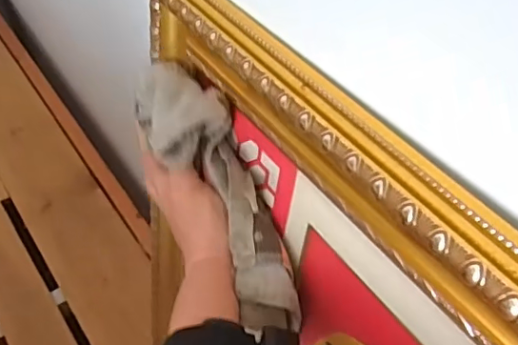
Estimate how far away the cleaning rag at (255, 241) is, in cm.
44.7
